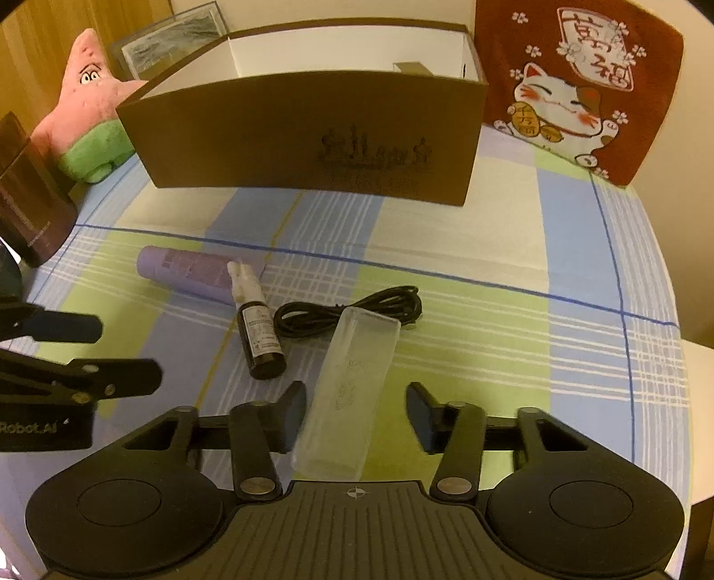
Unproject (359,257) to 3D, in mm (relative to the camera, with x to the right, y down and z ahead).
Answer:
(2, -25, 256)

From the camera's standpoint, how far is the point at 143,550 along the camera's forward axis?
0.105 ft

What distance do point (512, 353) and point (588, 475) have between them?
164mm

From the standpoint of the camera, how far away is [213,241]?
27.7 centimetres

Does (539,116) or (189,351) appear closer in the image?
(189,351)

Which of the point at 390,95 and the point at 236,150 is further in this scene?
the point at 236,150

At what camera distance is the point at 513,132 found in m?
0.345

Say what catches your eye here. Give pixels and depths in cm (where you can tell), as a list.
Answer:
- clear plastic case (348,393)
- purple tube (191,270): 23.7 cm
- coiled black cable (351,307)
- dark spray bottle (260,341): 19.5 cm
- brown box (311,147): 25.8 cm
- checked counter (491,357): 20.4 cm

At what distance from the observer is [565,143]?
1.015ft

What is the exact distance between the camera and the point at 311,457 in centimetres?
11.4

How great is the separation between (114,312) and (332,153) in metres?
0.235

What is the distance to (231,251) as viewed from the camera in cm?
26.9

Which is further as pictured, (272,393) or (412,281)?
(412,281)

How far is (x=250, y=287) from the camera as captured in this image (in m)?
0.221

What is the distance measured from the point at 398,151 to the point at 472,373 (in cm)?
17.3

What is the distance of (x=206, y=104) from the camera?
23.0cm

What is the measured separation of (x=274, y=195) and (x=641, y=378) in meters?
0.356

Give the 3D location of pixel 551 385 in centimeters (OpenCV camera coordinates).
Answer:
(13.0, 6.2, 18.9)
